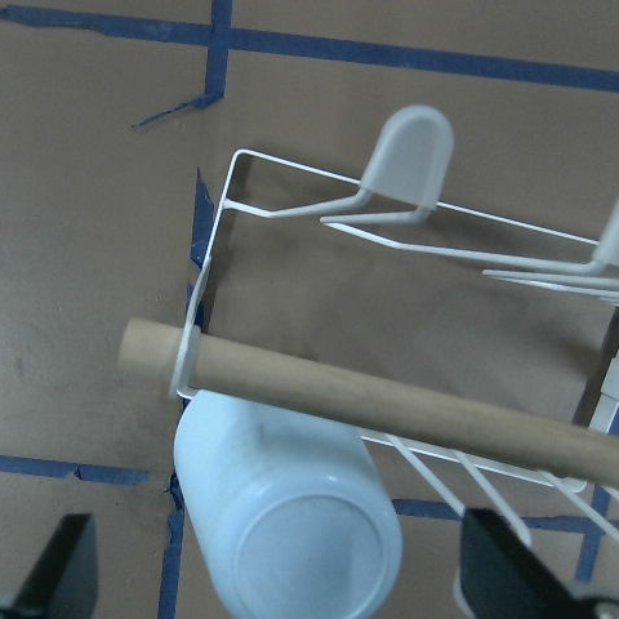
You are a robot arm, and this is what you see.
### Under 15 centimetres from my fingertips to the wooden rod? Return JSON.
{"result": true}

